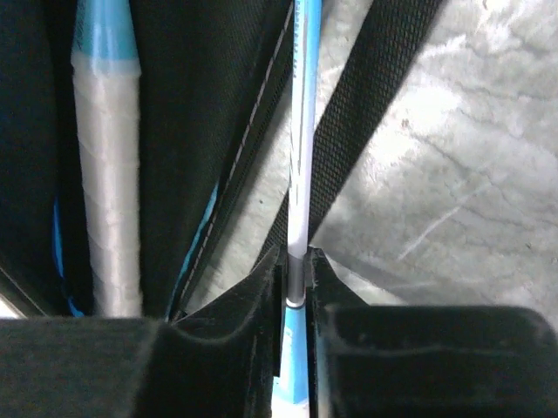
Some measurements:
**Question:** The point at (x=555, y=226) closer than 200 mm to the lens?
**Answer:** Yes.

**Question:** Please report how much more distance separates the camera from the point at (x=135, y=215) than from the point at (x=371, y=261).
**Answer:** 63 mm.

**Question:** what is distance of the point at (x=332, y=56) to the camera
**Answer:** 124 mm.

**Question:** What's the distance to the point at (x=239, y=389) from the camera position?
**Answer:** 61 mm.

